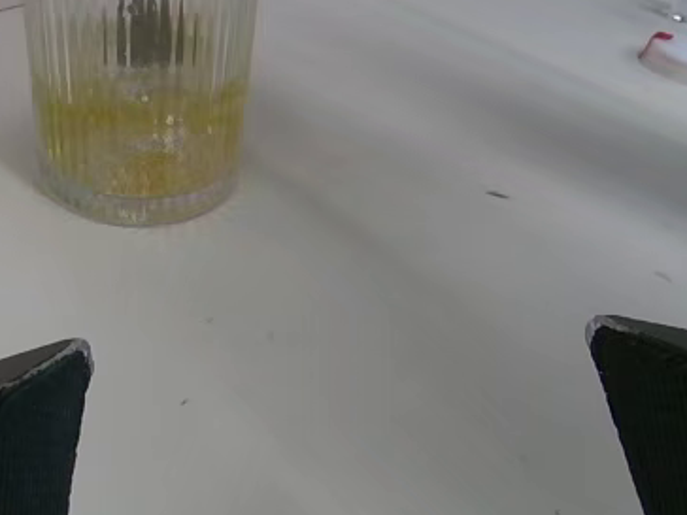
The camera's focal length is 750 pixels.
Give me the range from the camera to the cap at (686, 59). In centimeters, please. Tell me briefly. The cap at (686, 59) is at a depth of 38 centimetres.
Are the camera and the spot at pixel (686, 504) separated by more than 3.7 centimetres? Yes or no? yes
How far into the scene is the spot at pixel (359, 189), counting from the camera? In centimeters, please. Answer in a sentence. Measured from the camera, the spot at pixel (359, 189) is 27 centimetres away.
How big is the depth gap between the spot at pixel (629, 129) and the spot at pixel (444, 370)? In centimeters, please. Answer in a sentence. Measured from the camera, the spot at pixel (629, 129) sits behind the spot at pixel (444, 370) by 13 centimetres.
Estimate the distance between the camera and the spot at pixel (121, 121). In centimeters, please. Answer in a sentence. The distance between the camera and the spot at pixel (121, 121) comes out to 20 centimetres.
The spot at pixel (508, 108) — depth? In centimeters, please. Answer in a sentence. The camera depth at the spot at pixel (508, 108) is 33 centimetres.
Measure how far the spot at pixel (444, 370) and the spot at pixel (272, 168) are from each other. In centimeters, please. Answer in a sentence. The estimated distance from the spot at pixel (272, 168) to the spot at pixel (444, 370) is 10 centimetres.
